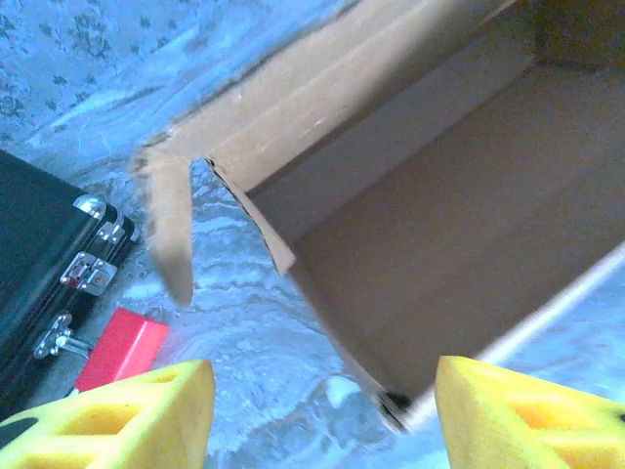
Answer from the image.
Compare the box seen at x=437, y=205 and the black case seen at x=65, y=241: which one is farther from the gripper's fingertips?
black case

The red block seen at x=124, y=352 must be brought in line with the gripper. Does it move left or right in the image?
right

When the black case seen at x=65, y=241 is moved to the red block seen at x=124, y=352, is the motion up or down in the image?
down

